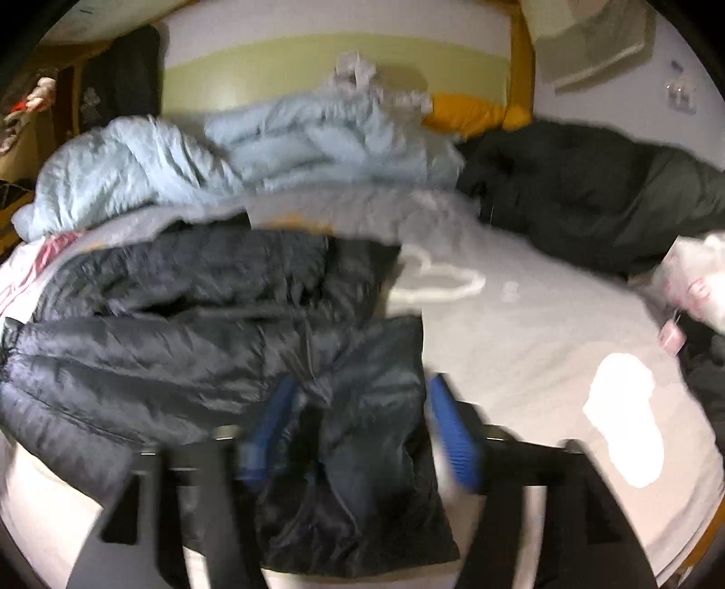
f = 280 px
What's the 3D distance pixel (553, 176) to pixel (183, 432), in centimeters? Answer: Around 46.2 centimetres.
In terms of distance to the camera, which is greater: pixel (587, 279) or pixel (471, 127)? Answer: It's pixel (471, 127).
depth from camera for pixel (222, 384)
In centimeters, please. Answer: It's 13.6 centimetres away.
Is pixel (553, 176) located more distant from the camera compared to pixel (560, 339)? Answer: yes
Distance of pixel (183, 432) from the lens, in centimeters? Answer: Maybe 10.6 centimetres.
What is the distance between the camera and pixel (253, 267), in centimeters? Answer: That's 23.3 centimetres.
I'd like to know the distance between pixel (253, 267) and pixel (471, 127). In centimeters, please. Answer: Straight line: 87.6 centimetres.
